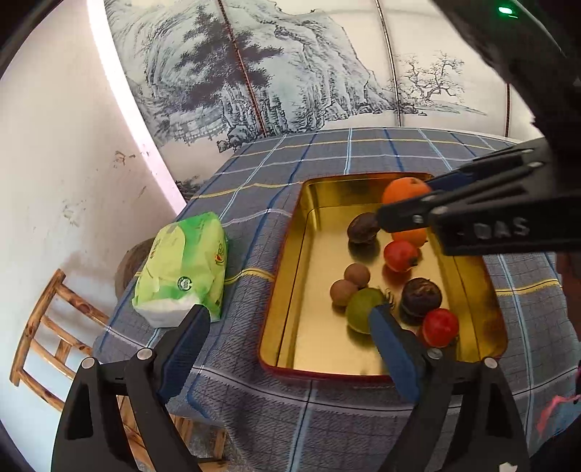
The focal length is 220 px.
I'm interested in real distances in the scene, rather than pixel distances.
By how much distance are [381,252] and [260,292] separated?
0.136 meters

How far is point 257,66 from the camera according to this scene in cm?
56.1

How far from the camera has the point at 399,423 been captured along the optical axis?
4.32 inches

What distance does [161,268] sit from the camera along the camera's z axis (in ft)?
0.677

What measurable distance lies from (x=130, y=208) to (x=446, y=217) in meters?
1.039

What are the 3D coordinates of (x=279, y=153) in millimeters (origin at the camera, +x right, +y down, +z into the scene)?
(-27, -244, 545)

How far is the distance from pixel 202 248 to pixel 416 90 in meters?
0.815

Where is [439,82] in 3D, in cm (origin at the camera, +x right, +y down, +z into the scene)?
(51.6, -56.6, 47.8)

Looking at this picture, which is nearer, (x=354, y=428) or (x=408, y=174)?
(x=354, y=428)

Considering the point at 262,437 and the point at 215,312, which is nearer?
the point at 262,437

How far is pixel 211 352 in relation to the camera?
168mm

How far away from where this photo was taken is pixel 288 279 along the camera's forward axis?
210 mm

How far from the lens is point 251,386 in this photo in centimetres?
15.4

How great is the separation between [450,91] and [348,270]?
0.811 metres

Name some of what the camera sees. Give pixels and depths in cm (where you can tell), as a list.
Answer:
- painted screen (291,73): 57.5 cm
- green tissue pack (182,265): 21.1 cm
- wooden chair (47,327)
- plaid tablecloth (254,232): 28.3 cm

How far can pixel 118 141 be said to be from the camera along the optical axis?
671 mm

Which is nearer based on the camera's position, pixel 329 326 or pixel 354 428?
pixel 354 428

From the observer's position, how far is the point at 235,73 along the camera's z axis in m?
0.582
